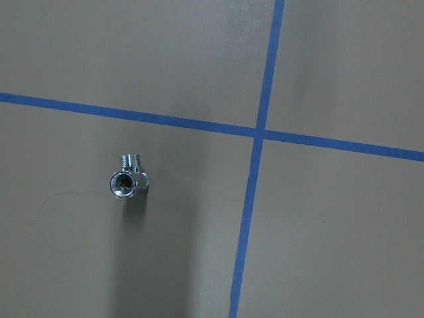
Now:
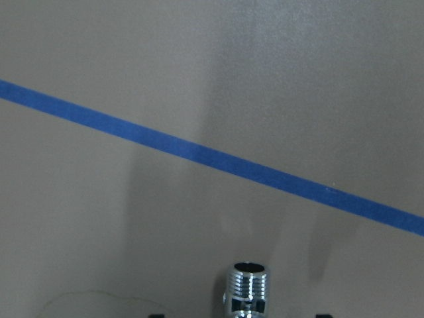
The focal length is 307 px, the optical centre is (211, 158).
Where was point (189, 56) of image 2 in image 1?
[93, 65]
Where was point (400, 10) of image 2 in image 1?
[192, 24]
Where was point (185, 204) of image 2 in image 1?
[104, 138]
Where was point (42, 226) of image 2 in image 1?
[34, 162]
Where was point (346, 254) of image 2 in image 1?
[188, 149]
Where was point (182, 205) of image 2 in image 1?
[102, 138]
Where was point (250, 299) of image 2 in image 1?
[130, 166]
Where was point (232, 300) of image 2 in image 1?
[122, 168]
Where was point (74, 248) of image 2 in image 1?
[52, 171]
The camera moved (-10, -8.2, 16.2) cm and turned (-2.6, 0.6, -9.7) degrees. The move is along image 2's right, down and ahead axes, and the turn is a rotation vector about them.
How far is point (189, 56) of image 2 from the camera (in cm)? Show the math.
Match in image 1: (93, 65)
Lens distortion: small
With the camera's turn undone = (93, 65) rotated by (2.6, -0.6, 9.7) degrees = (106, 30)
Disparity in x = 106 - 189 = -83 px
Pixels from centre = 106 - 211 = -105 px
Depth = (focal length * move right - pixels from centre * move ahead) / disparity = (307 * (-10) - (-105) * 16.2) / (-83) = (-3070 - (-1701)) / (-83) = -1369 / (-83) = 16.5 cm
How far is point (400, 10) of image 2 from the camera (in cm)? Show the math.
Match in image 1: (192, 24)
Lens distortion: small
With the camera's turn undone = (192, 24) rotated by (2.6, -0.6, 9.7) degrees = (213, 5)
Disparity in x = 213 - 400 = -187 px
Pixels from centre = 213 - 211 = 2 px
Depth = (focal length * move right - pixels from centre * move ahead) / disparity = (307 * (-10) - 2 * 16.2) / (-187) = (-3070 - 32.4) / (-187) = -3102.4 / (-187) = 16.6 cm
